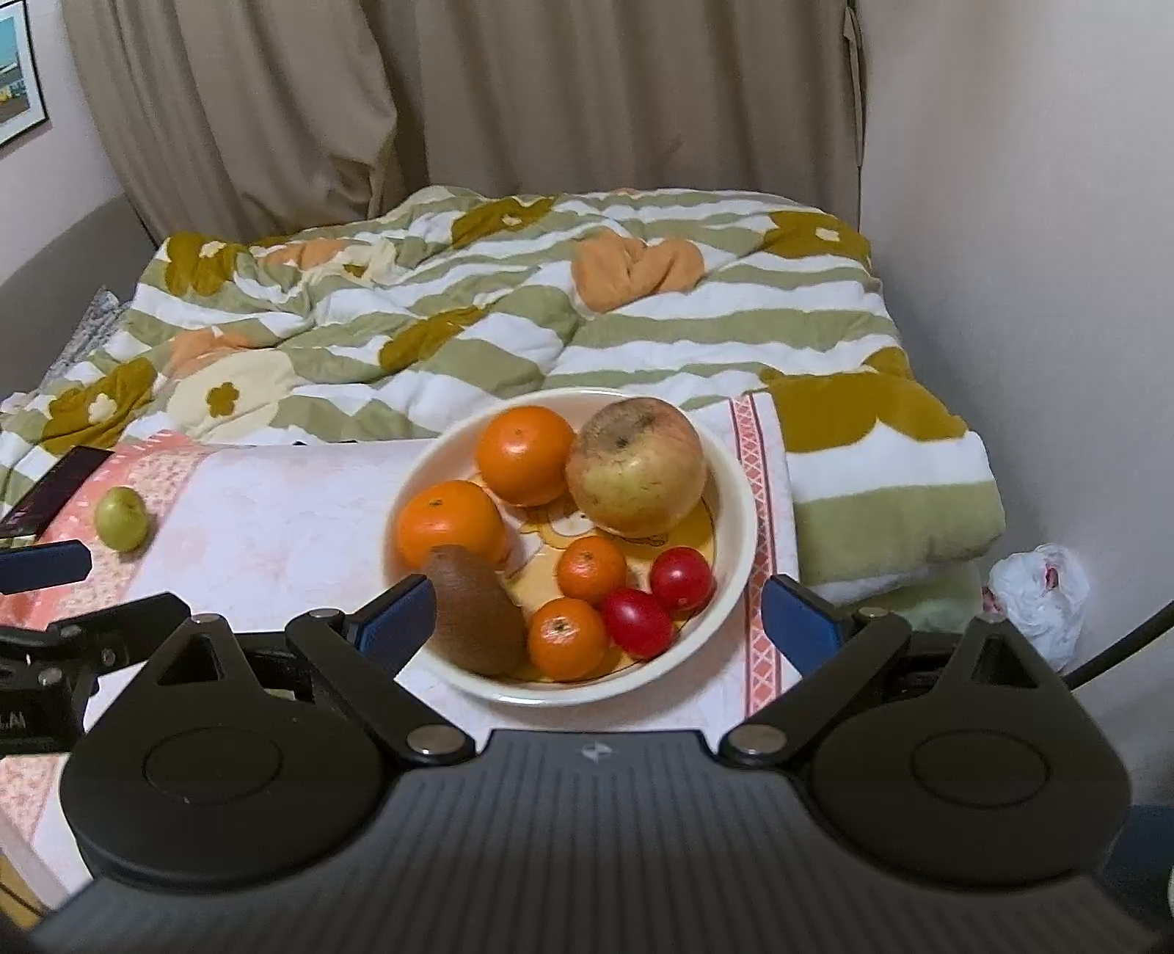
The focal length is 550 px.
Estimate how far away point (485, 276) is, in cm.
89.8
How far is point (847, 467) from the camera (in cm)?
42.8
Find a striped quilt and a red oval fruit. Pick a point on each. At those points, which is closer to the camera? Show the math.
Striped quilt: at (385, 329), depth ≈ 82.3 cm
Red oval fruit: at (637, 621), depth ≈ 22.9 cm
Depths: 22.9 < 82.3
Closer: red oval fruit
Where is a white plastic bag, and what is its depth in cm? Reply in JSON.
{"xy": [1041, 588], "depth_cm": 46.2}
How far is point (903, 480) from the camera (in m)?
0.408
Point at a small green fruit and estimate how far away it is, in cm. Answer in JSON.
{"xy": [128, 531], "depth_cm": 31.5}
